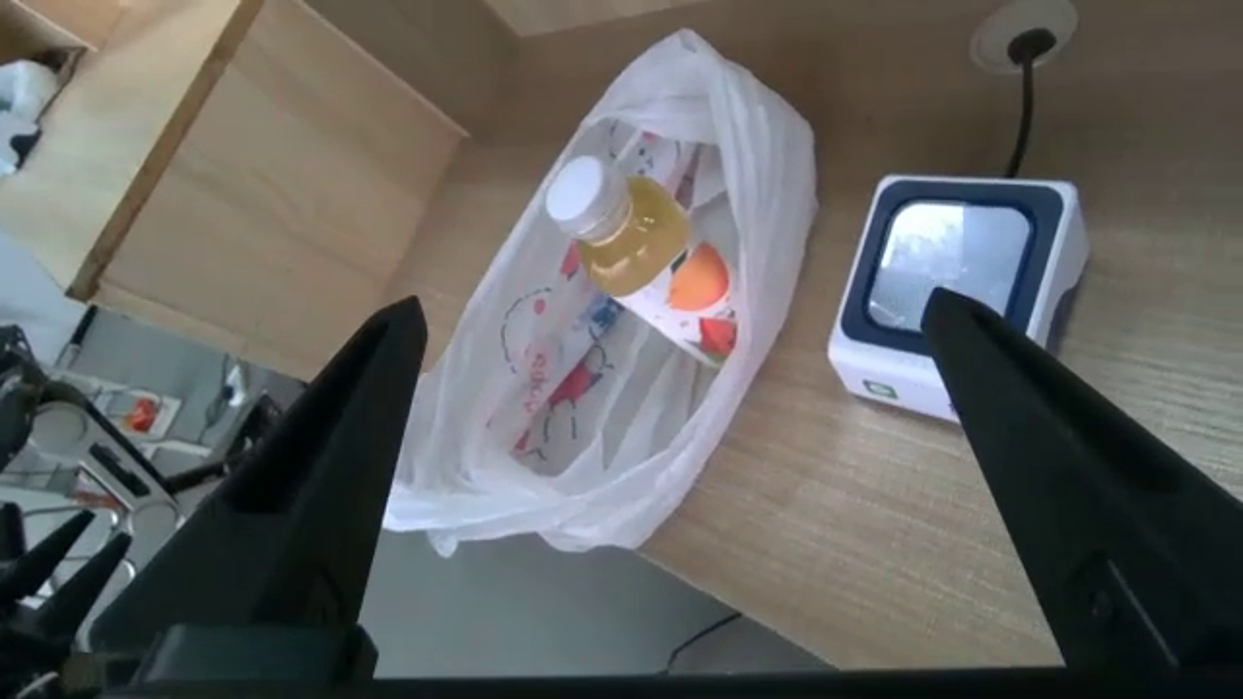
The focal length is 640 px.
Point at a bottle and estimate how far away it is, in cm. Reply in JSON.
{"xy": [663, 270], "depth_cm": 33.7}
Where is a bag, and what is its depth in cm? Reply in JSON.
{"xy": [618, 420], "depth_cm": 42.6}
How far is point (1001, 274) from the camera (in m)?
0.284
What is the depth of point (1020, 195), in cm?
29.3
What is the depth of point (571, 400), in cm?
45.9
